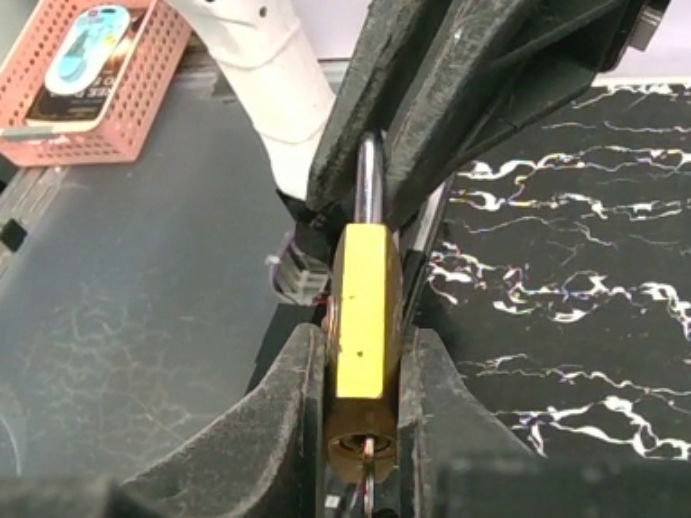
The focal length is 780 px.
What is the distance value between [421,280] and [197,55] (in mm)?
543

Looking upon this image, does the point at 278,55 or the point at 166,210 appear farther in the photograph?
the point at 166,210

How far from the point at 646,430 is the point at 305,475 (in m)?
0.52

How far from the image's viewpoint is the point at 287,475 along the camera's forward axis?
8.2cm

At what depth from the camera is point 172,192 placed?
912mm

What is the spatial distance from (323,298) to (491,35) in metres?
0.59

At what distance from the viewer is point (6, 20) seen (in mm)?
2722

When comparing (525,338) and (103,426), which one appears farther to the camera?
(103,426)

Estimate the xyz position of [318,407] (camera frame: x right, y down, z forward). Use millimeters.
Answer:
(-3, 20, 106)

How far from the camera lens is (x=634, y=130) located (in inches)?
28.72

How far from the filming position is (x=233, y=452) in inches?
3.41

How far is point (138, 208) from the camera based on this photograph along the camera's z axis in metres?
0.91

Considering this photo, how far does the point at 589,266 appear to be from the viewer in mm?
656

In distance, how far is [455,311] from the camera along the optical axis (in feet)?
2.21

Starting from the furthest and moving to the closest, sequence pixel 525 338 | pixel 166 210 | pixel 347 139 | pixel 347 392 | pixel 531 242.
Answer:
1. pixel 166 210
2. pixel 531 242
3. pixel 525 338
4. pixel 347 139
5. pixel 347 392

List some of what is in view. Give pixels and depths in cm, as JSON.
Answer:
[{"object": "padlock", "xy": [363, 305], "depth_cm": 12.1}]

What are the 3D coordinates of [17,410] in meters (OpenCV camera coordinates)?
(-0.316, 0.147, 0.787)
